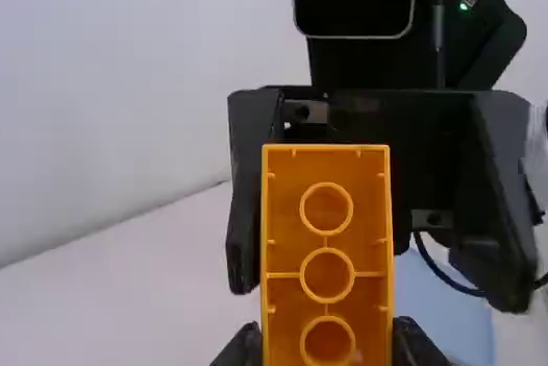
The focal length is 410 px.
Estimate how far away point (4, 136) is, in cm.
39.4
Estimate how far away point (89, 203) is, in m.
0.53
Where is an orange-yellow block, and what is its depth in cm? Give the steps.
Location: (325, 248)
Endpoints: (262, 282), (392, 282)
Size in the image = 392 - 262 = 130 px
Real size ~ 3.0 cm
Distance = focal length * real size / size in the image = 410 * 3.0 / 130 = 9.5 cm
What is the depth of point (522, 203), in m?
0.10
